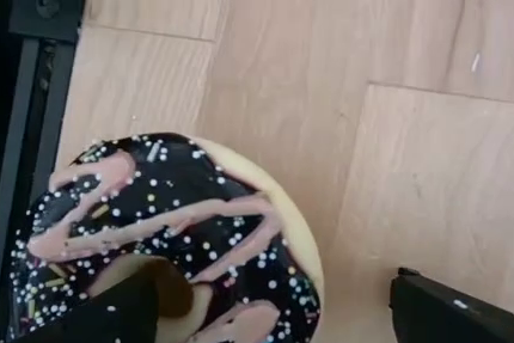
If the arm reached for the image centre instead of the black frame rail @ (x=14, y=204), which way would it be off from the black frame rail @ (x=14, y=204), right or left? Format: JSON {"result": "right"}
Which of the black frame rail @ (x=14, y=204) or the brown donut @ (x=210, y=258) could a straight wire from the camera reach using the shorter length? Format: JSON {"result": "the brown donut"}
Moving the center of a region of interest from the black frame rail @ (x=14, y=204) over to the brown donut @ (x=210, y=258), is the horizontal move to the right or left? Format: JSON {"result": "right"}
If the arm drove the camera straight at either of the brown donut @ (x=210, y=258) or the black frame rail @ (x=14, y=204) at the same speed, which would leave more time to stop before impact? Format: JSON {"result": "the black frame rail"}
